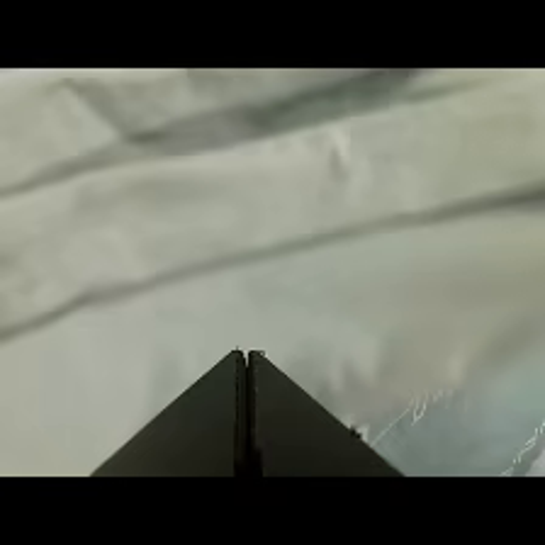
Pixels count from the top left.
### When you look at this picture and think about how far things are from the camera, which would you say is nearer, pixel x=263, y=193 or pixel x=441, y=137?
pixel x=263, y=193

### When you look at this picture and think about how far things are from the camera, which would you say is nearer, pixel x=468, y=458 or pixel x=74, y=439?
pixel x=74, y=439

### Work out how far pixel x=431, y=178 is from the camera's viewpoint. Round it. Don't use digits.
thirty-six centimetres

